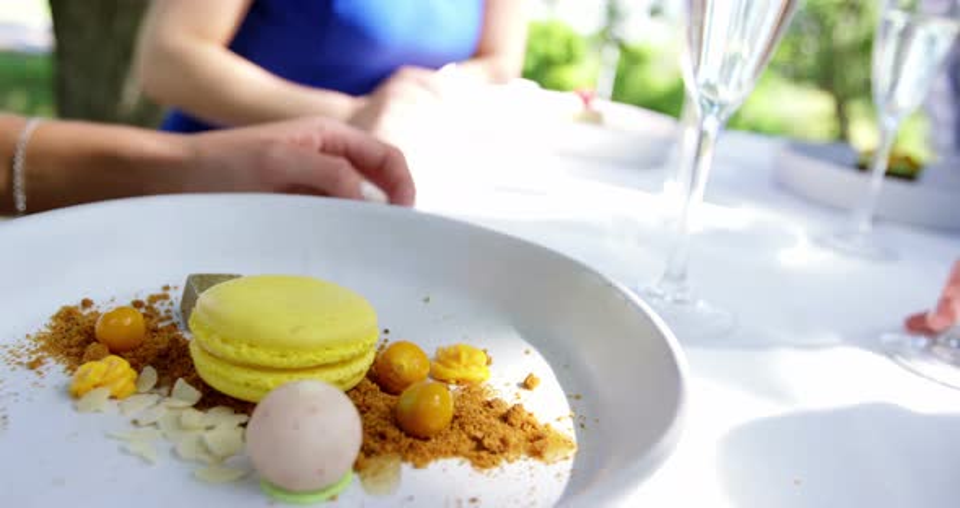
**Question:** Set the gripper width for the pink ice cream scoop near (305, 437): how wide is it in millimetres?
**Answer:** I'd put it at 34 mm.

**Question:** What would a ruler say the glass stem near (690, 207) is, lengthwise in millimetres?
**Answer:** Around 77 mm, longest side.

**Question:** Which one's further back, the pink ice cream scoop near (305, 437) or the silver bracelet?
**Answer:** The silver bracelet.

